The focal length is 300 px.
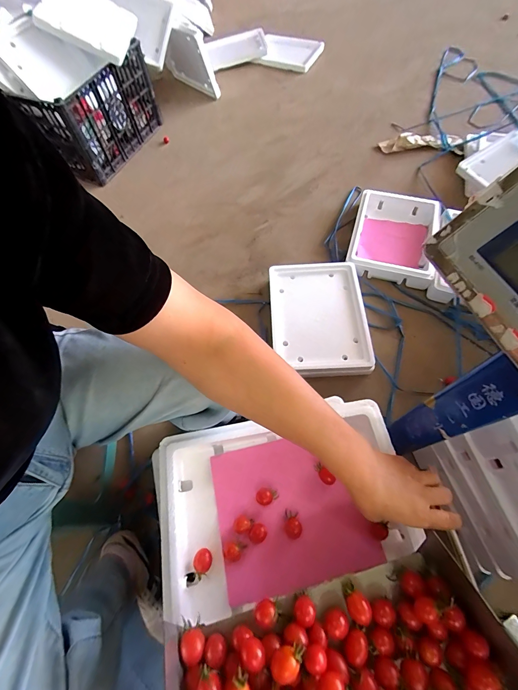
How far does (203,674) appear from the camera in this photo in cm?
29.5

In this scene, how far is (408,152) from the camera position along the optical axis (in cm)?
121.0

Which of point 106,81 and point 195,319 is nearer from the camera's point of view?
point 195,319

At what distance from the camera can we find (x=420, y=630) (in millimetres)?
315

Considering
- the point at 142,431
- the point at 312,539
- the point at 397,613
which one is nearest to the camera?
the point at 397,613

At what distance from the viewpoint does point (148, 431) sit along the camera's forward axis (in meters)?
0.775

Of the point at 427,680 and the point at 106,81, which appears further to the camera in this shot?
the point at 106,81

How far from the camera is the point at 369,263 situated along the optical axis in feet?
3.051

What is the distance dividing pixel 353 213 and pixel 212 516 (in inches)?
41.03

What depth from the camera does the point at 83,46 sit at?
39.94 inches

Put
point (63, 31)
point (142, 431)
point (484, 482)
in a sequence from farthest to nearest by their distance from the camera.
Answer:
point (63, 31) > point (142, 431) > point (484, 482)

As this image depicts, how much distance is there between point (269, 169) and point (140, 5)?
0.764 meters

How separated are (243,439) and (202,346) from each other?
0.878ft

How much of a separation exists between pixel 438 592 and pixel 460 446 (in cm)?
28.4

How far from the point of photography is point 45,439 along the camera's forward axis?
1.210ft

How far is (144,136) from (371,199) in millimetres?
1013

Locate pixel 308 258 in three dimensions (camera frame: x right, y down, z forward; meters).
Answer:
(0.169, -0.298, 1.034)

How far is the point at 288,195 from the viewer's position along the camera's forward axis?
3.920ft

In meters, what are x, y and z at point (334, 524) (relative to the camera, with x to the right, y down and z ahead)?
(0.111, 0.262, 0.440)

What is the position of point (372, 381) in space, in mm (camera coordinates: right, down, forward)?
(312, 99, 832)

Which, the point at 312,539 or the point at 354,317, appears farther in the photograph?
the point at 354,317

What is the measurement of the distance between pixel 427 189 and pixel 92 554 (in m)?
1.547

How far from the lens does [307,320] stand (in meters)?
0.870
